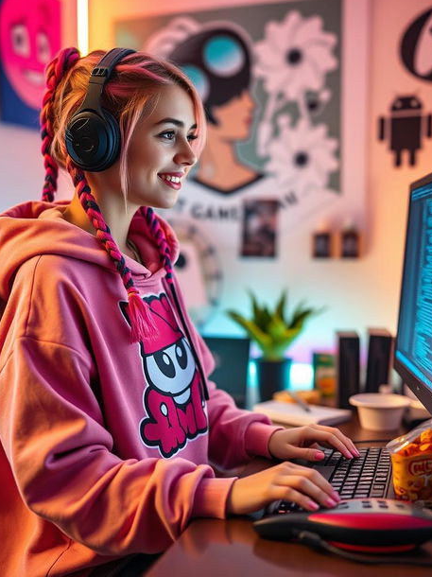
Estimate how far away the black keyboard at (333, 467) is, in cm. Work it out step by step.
Edge pixels: (264, 511), (393, 492)
Real size: about 18.3 cm
Size in pixels = sqrt((393 - 264)^2 + (511 - 492)^2) = 130 px
Focal length: about 710 px
Distance from the camera = focal length * real size / size in pixels = 710 * 18.3 / 130 = 99.9 cm
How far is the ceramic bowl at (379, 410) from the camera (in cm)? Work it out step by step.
Edge pixels: (349, 401), (410, 401)
Real size: about 11.7 cm
Size in pixels = 410 - 349 = 61 px
Distance from the camera = focal length * real size / size in pixels = 710 * 11.7 / 61 = 136.2 cm
